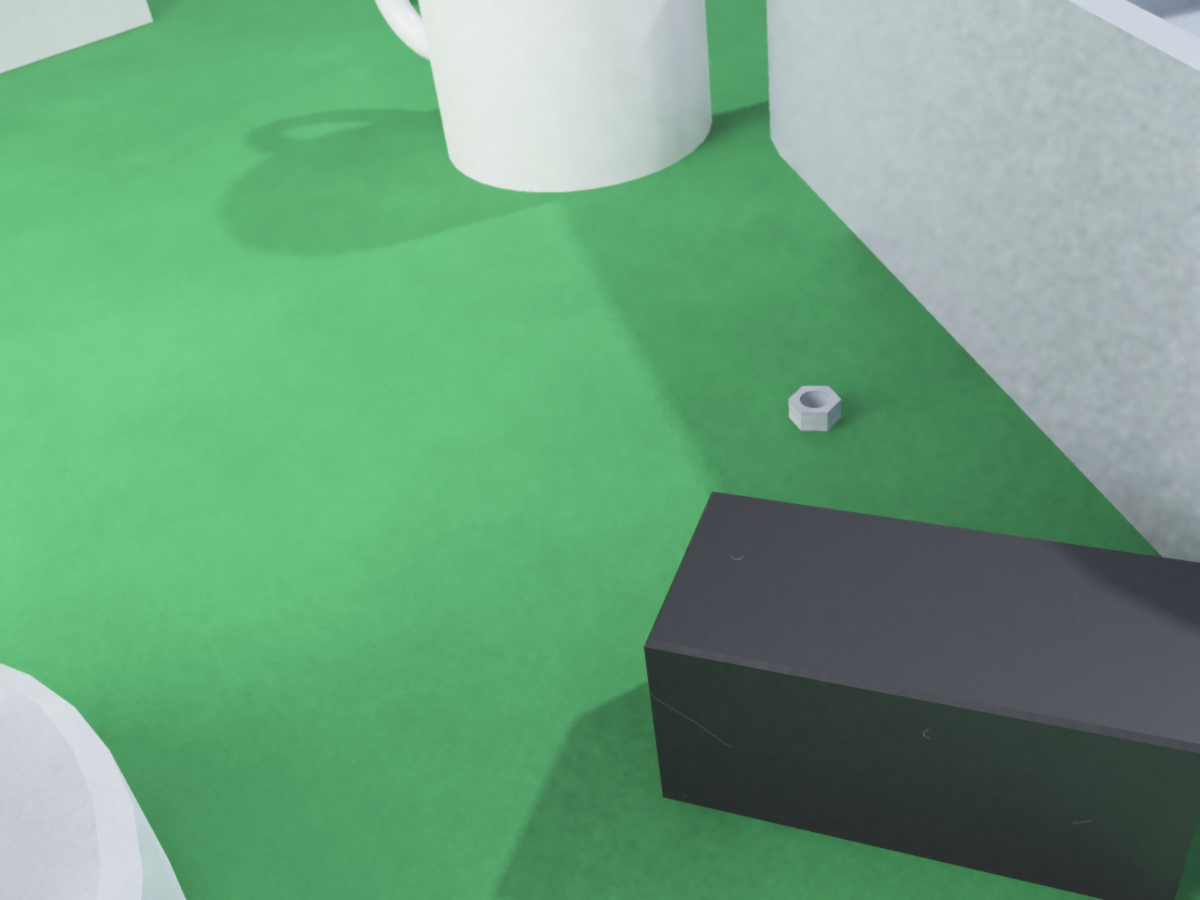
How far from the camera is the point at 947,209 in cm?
28.1

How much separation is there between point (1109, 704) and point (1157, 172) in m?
0.09

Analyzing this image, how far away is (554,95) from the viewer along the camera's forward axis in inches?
14.00

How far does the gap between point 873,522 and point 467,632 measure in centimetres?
8.2

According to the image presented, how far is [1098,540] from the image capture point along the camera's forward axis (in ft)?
0.78

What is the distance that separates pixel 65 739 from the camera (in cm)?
17.9

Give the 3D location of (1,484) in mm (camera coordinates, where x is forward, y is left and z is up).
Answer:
(289, 136, -8)

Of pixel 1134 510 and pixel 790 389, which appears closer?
pixel 1134 510

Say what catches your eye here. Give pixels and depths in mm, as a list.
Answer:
- nut (814, 408): 270 mm

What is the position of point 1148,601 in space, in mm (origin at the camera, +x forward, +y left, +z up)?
(176, -76, -21)

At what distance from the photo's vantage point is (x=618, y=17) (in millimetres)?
346

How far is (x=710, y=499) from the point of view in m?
0.20

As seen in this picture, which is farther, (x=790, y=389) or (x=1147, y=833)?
(x=790, y=389)

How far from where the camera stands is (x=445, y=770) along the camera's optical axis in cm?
21.1

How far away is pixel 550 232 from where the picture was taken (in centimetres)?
35.5

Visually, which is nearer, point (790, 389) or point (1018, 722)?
point (1018, 722)

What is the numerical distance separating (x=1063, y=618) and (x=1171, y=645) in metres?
0.01

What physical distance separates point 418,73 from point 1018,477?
0.29 meters
